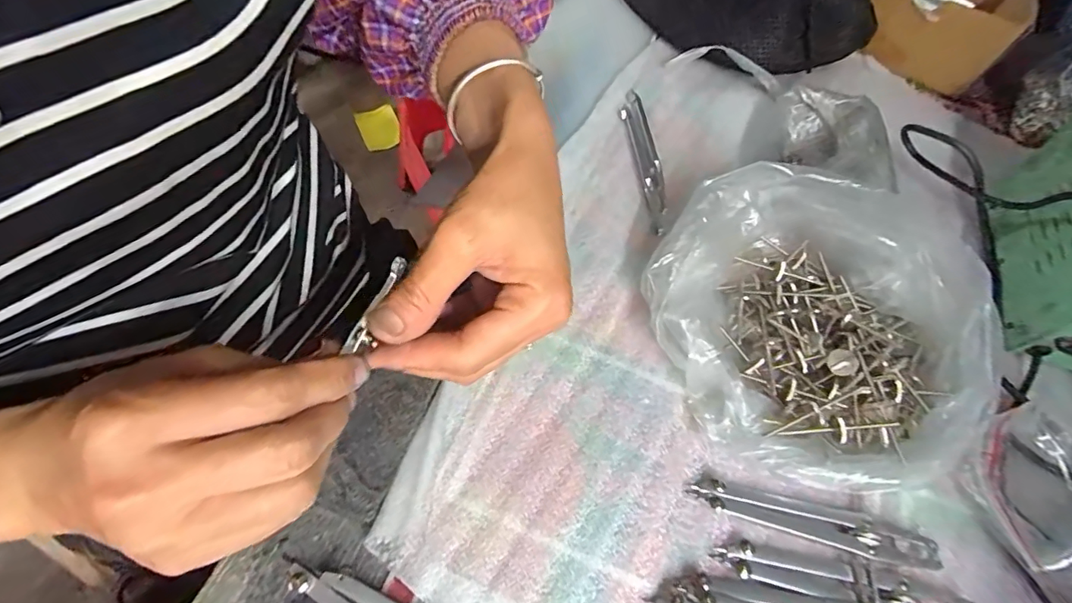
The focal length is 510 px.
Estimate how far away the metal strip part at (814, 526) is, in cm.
26.5
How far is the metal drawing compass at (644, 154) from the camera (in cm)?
38.5
